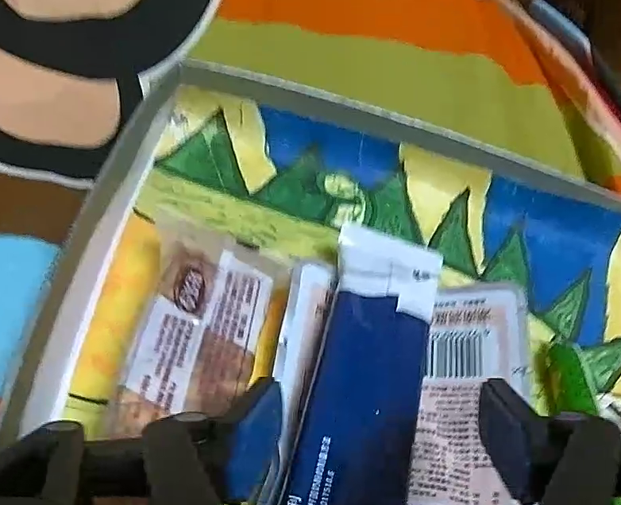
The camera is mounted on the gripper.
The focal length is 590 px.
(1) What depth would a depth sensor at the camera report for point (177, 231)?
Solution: Approx. 21.2 cm
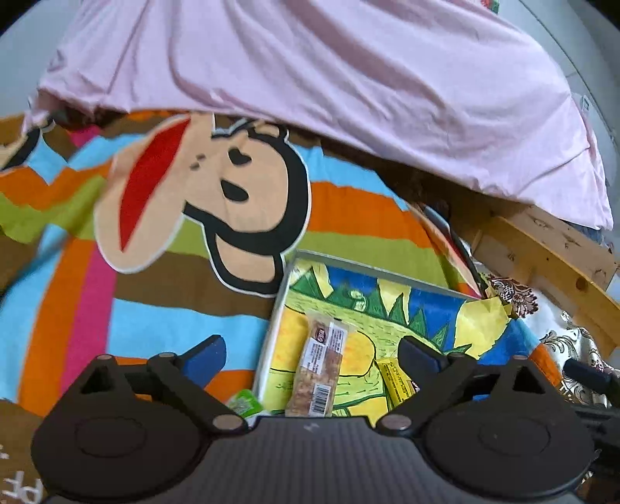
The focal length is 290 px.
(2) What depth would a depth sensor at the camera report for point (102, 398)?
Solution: Approx. 5.6 cm
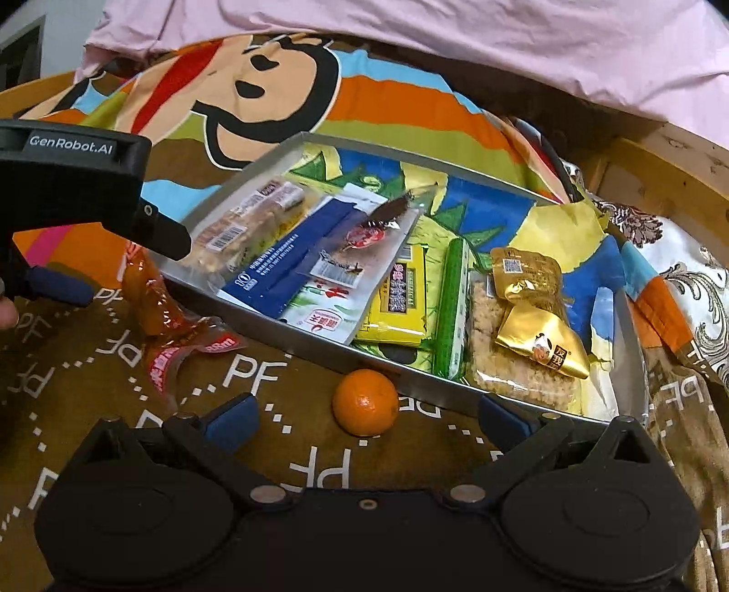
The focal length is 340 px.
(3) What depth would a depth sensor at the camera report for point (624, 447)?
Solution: Approx. 6.9 cm
